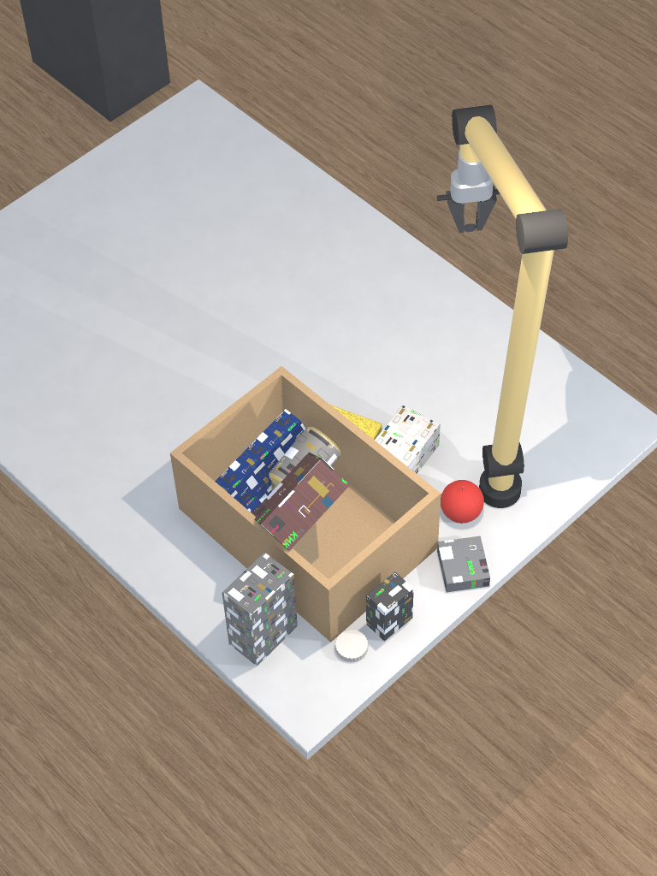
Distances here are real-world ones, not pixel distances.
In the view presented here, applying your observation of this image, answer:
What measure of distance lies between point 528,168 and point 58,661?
6.176 ft

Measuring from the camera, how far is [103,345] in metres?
3.302

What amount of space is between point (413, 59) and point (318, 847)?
2387 millimetres

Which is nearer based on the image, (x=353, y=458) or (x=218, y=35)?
(x=353, y=458)

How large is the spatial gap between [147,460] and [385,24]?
7.769ft

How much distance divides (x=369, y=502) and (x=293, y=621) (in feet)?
0.929

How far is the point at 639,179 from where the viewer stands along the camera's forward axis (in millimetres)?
4718

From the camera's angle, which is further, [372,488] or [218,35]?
[218,35]

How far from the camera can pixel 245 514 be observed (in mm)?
2870

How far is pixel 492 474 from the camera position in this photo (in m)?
2.989

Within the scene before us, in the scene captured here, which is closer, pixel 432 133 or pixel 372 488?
pixel 372 488

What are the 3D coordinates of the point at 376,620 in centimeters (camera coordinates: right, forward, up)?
(8.0, 289.0, -30.1)

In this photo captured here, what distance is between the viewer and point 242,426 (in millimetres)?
3045

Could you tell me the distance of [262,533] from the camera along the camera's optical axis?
2.850m

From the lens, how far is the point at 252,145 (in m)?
3.602

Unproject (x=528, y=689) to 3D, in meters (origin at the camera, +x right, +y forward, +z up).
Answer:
(0.437, 3.834, -0.549)

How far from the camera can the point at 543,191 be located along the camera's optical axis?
185.02 inches
